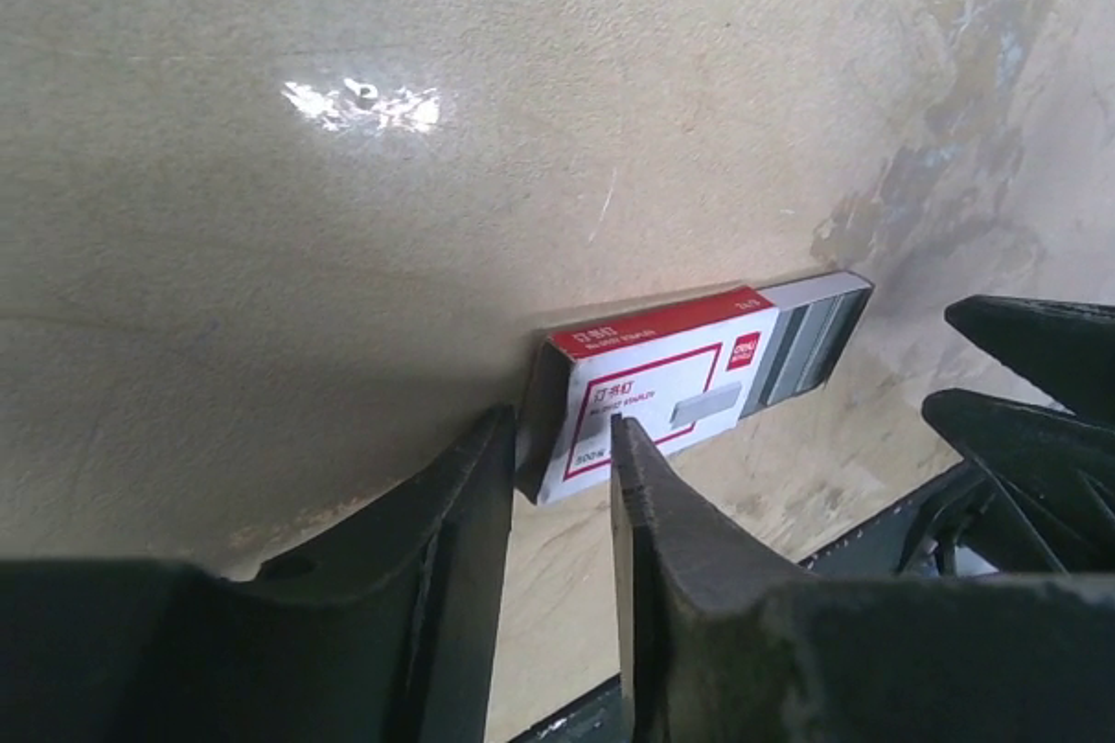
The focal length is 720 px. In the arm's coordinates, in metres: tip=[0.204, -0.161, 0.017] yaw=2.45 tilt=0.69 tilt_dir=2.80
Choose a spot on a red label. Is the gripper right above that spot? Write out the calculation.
Red label: at (746, 346)
Going straight down, the gripper lands at: (561, 425)
Offset right in the picture ~ 0.055 m
Offset up in the picture ~ -0.005 m, ignoring height (the point only appears above the landing spot because of the viewpoint)
Picture right, in the arm's axes = (cos(yaw), sin(yaw)) = (cos(2.45), sin(2.45)) = (-0.770, 0.638)
Picture up, in the arm's axes = (-sin(yaw), cos(yaw)) = (-0.638, -0.770)
Move = offset right * picture right + offset up * picture up = 0.055 * (-0.770, 0.638) + (-0.005) * (-0.638, -0.770) = (-0.039, 0.039) m
New position = tip + move = (0.204, -0.161) + (-0.039, 0.039) = (0.165, -0.122) m
Length of the move = sqrt((-0.039)**2 + 0.039**2) = 0.055 m
Lined up (within 0.02 m)? 0.055 >= 0.02, so no
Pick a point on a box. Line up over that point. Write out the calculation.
Box: at (676, 366)
Going straight down, the gripper lands at: (561, 425)
Offset right in the picture ~ 0.030 m
Offset up in the picture ~ 0.001 m
Picture right, in the arm's axes = (cos(yaw), sin(yaw)) = (cos(2.45), sin(2.45)) = (-0.770, 0.638)
Picture up, in the arm's axes = (-sin(yaw), cos(yaw)) = (-0.638, -0.770)
Move = offset right * picture right + offset up * picture up = 0.030 * (-0.770, 0.638) + 0.001 * (-0.638, -0.770) = (-0.024, 0.018) m
New position = tip + move = (0.204, -0.161) + (-0.024, 0.018) = (0.180, -0.143) m
Length of the move = sqrt((-0.024)**2 + 0.018**2) = 0.030 m
Lined up to begin with (within 0.02 m)? 0.030 >= 0.02, so no
